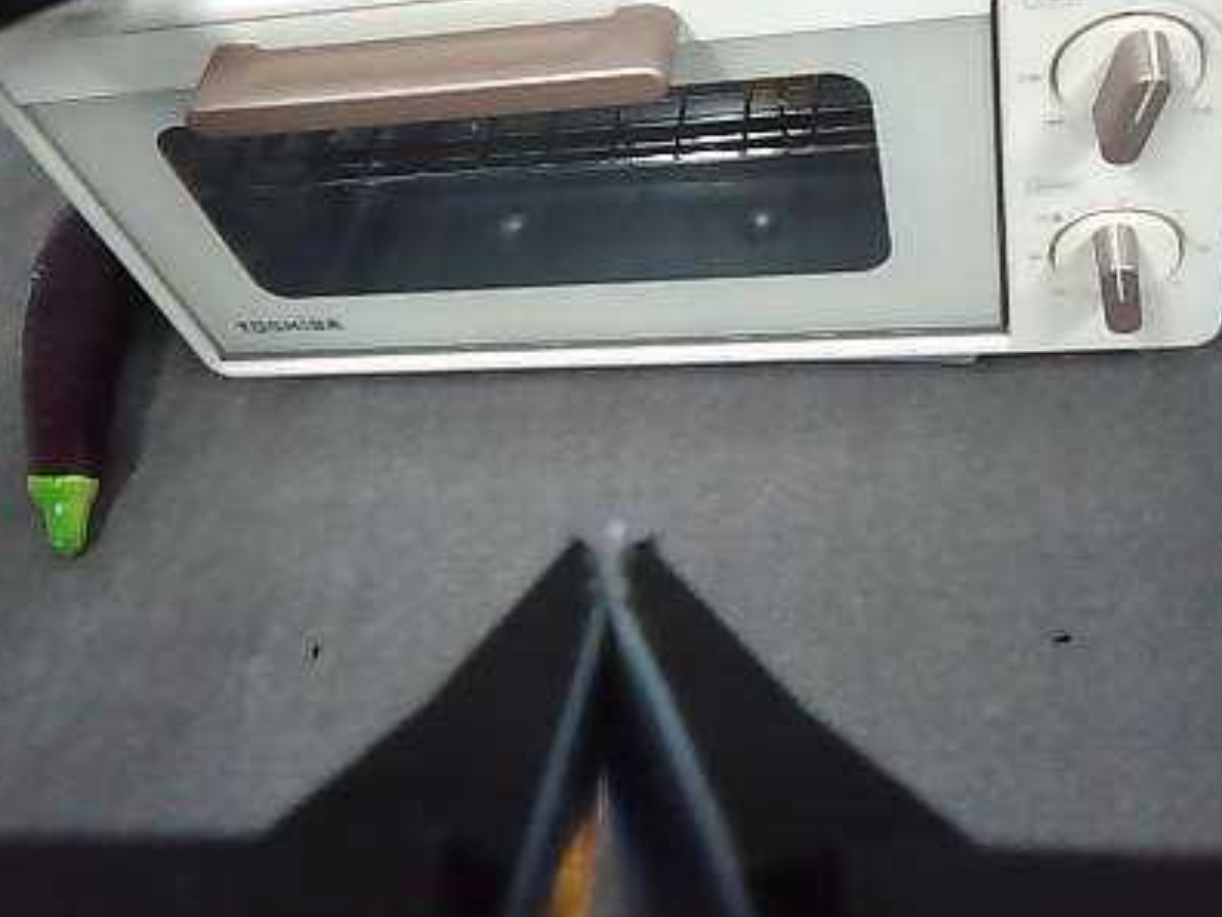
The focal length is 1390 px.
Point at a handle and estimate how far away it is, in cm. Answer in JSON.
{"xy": [606, 60], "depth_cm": 34.9}
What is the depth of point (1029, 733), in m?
0.413
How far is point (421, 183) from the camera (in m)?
0.464
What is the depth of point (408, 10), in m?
0.370
